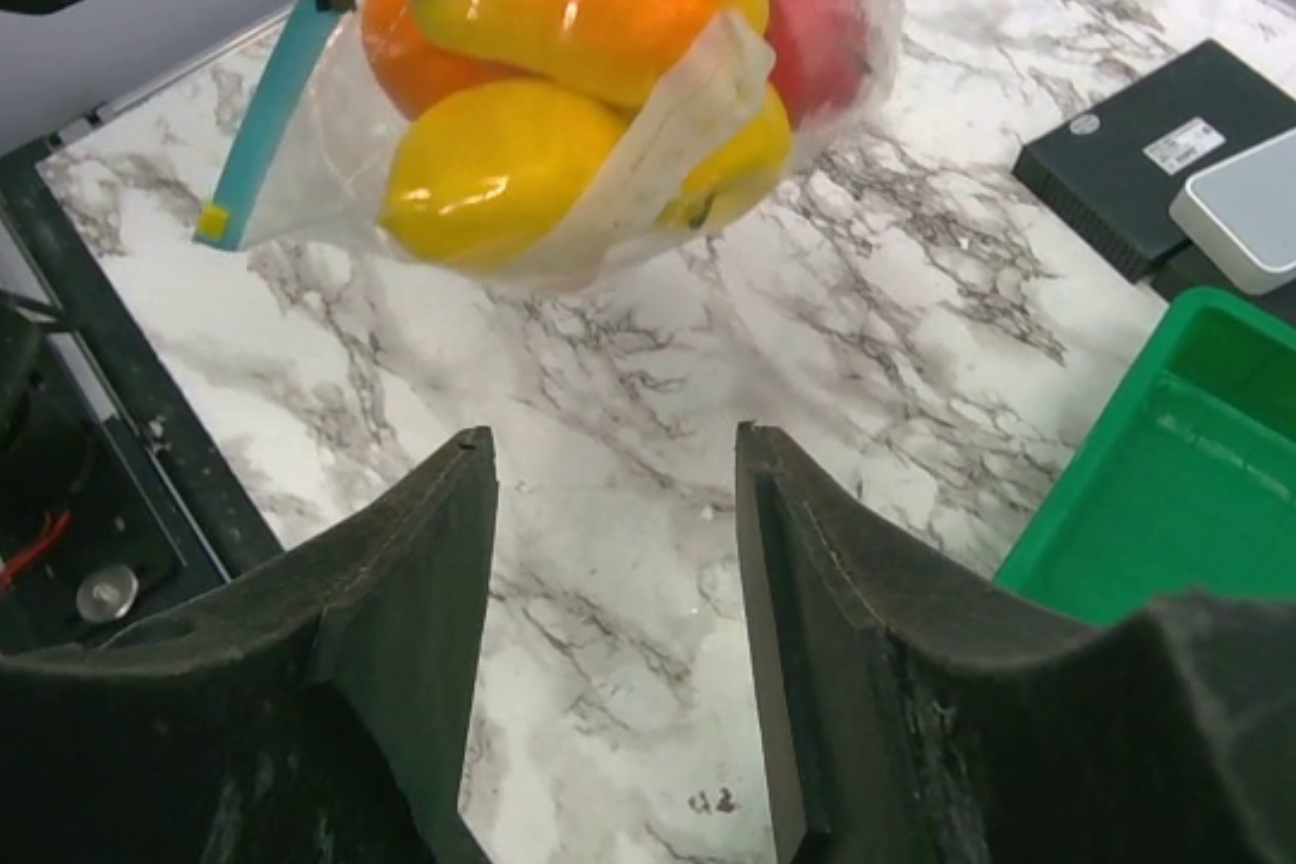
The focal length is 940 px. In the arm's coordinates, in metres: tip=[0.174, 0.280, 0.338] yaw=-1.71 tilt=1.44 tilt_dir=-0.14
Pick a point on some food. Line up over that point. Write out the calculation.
Food: at (818, 32)
Spot straight below the gripper: (686, 757)
Error right in the image ≈ 0.058 m
Error up in the image ≈ 0.197 m
Image right, in the arm's axes = (cos(yaw), sin(yaw)) = (cos(-1.71), sin(-1.71)) = (-0.139, -0.990)
Image up, in the arm's axes = (-sin(yaw), cos(yaw)) = (0.990, -0.139)
Move = error right * image right + error up * image up = 0.058 * (-0.139, -0.990) + 0.197 * (0.990, -0.139) = (0.187, -0.085) m
New position = tip + move = (0.174, 0.280) + (0.187, -0.085) = (0.361, 0.195) m
Length of the move = sqrt(0.187^2 + (-0.085)^2) = 0.205 m
Lined up before the move (within 0.02 m)? 0.205 >= 0.02, so no
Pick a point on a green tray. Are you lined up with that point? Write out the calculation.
Green tray: at (1242, 465)
Spot straight below the gripper: (686, 757)
Error right in the image ≈ 0.284 m
Error up in the image ≈ 0.128 m
Image right, in the arm's axes = (cos(yaw), sin(yaw)) = (cos(-1.71), sin(-1.71)) = (-0.139, -0.990)
Image up, in the arm's axes = (-sin(yaw), cos(yaw)) = (0.990, -0.139)
Move = error right * image right + error up * image up = 0.284 * (-0.139, -0.990) + 0.128 * (0.990, -0.139) = (0.087, -0.299) m
New position = tip + move = (0.174, 0.280) + (0.087, -0.299) = (0.261, -0.019) m
Length of the move = sqrt(0.087^2 + (-0.299)^2) = 0.311 m
Lined up (within 0.02 m)? 0.311 >= 0.02, so no
